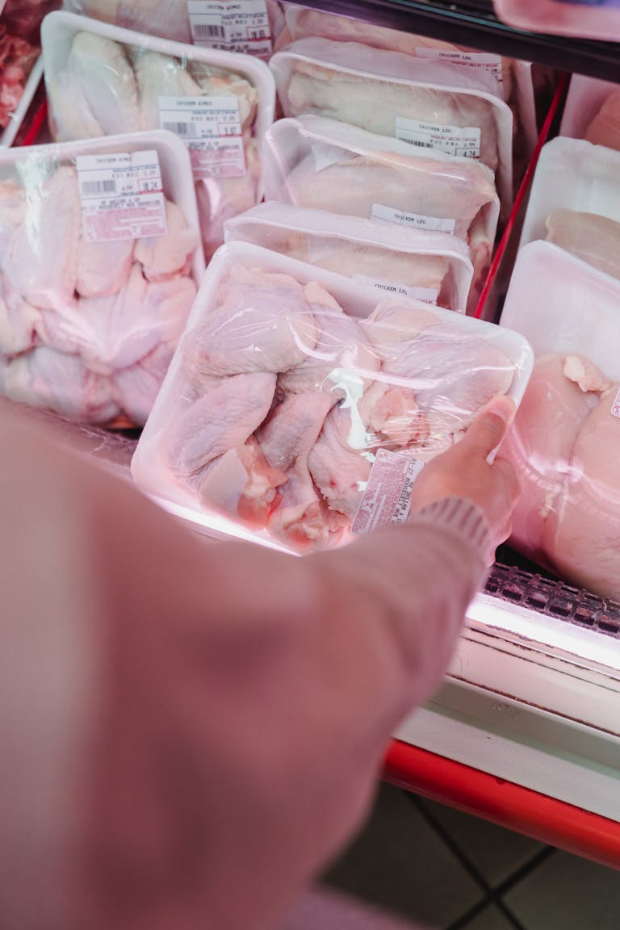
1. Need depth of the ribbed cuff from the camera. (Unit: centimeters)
Around 106.3 cm.
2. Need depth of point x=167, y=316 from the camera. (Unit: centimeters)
Around 154.3 cm.
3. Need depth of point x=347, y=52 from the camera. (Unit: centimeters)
Around 153.6 cm.
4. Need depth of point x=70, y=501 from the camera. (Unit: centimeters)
Around 81.8 cm.
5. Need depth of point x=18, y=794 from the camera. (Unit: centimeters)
Around 80.1 cm.
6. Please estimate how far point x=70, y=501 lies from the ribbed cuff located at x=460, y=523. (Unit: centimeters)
Around 38.7 cm.
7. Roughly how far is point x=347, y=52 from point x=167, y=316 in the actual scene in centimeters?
Around 41.2 cm.
